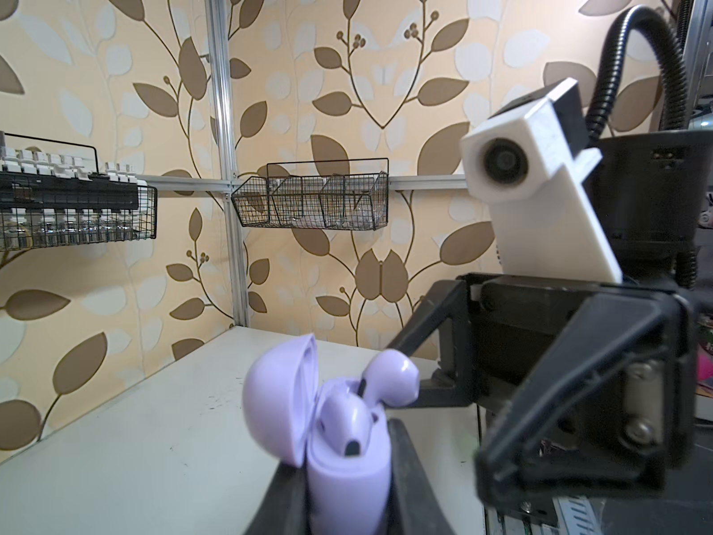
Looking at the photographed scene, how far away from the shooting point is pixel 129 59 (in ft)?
2.05

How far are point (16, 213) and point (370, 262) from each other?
657 millimetres

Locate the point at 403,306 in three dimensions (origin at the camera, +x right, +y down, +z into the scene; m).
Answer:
(0.126, 0.099, 0.818)

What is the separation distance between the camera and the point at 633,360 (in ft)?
0.32

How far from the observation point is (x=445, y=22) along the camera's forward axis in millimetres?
656

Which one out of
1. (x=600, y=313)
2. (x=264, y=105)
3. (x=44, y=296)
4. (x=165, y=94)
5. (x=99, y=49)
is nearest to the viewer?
(x=600, y=313)

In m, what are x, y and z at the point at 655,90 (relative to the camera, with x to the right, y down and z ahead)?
(0.557, -0.309, 0.567)

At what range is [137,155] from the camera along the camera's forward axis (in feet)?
2.15

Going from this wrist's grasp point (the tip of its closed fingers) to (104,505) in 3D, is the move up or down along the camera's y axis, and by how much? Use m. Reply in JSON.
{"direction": "down", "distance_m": 0.251}

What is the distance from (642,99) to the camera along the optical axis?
1.889 ft

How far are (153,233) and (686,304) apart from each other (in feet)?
2.13

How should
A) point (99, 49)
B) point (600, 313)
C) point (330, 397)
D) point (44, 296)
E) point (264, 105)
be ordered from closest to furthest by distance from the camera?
point (330, 397)
point (600, 313)
point (44, 296)
point (99, 49)
point (264, 105)

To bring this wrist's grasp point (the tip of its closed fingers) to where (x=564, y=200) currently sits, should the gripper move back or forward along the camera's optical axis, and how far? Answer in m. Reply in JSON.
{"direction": "forward", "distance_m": 0.036}

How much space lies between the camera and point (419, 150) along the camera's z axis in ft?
2.37

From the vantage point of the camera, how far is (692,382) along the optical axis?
0.355 feet

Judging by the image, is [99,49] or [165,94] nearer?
[99,49]

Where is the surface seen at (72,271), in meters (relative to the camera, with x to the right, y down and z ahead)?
(-0.540, 0.007, 0.553)

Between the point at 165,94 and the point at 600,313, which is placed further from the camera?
the point at 165,94

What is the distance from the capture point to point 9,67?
18.02 inches

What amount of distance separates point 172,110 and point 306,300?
1.912 ft

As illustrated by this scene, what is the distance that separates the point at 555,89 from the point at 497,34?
681 millimetres

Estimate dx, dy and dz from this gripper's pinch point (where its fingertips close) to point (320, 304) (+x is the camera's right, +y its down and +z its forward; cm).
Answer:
(-10.7, 5.5, 81.3)

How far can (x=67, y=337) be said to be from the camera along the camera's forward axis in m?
0.55

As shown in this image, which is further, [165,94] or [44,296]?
[165,94]

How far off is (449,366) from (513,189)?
3.60 inches

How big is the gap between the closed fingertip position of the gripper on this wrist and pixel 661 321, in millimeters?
108

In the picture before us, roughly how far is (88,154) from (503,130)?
0.74 meters
